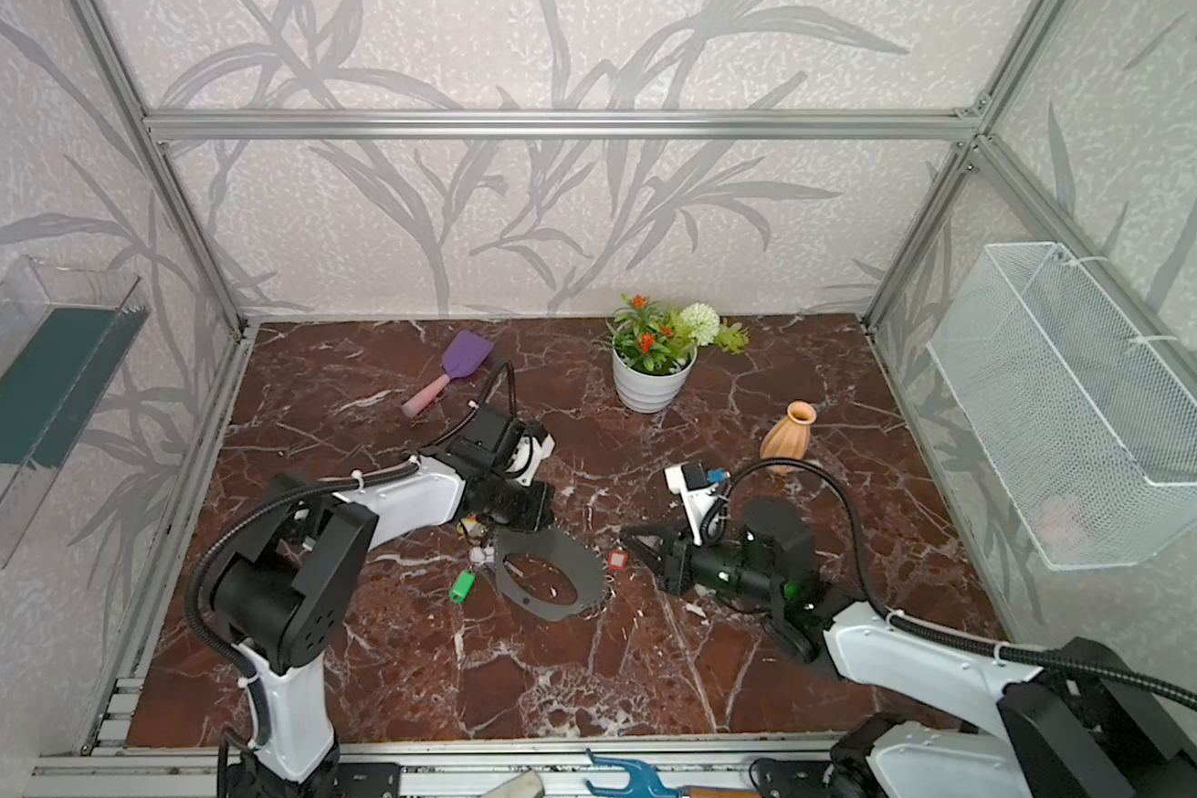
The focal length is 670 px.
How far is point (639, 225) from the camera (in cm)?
112.9
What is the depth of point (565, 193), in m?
1.074
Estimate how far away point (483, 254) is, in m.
1.161
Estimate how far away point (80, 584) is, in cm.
85.5
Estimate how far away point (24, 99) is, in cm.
75.9
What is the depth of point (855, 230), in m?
1.133
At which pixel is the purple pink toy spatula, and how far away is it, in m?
(467, 351), 1.163 m
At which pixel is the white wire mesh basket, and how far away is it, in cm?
(1127, 474), 61.5 cm
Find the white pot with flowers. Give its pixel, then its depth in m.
(655, 352), 0.994 m
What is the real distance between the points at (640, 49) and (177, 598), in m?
0.968
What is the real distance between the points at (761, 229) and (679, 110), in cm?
27.5
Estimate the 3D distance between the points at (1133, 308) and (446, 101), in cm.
86.8
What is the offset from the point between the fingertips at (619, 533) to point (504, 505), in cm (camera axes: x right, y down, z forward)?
-14.1, -3.5, -0.2
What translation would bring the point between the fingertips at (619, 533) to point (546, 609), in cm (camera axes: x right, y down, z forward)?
-8.8, 11.6, 6.6
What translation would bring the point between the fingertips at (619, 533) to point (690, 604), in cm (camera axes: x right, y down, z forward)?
10.4, 11.0, 6.7
